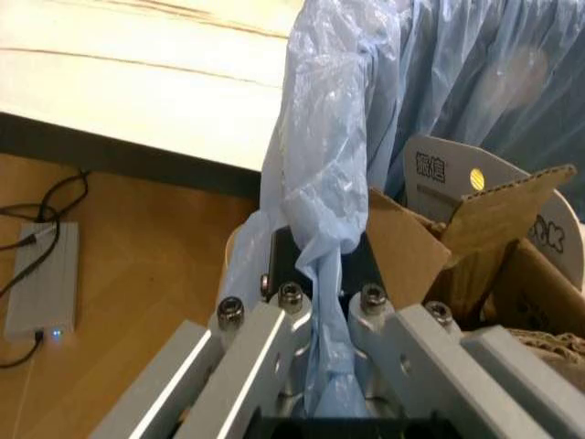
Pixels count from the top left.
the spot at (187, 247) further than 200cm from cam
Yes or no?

no

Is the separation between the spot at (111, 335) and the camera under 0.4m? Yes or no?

no

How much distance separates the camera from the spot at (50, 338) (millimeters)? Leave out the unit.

787

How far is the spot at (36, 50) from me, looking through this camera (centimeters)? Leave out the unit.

41.0

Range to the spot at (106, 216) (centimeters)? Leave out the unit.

102.2

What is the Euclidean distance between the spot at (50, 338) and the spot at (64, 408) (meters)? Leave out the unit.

0.150

